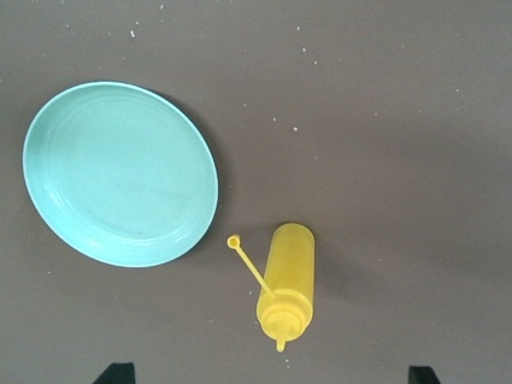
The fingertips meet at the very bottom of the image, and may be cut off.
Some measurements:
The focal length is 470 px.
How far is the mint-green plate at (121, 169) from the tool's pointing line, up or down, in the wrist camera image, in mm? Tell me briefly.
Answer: I'd say 61 mm up.
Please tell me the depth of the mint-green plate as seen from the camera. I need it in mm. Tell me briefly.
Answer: Its depth is about 491 mm.
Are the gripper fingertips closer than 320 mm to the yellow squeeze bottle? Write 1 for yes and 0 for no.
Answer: 1
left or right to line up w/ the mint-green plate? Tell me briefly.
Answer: I'm going with left.
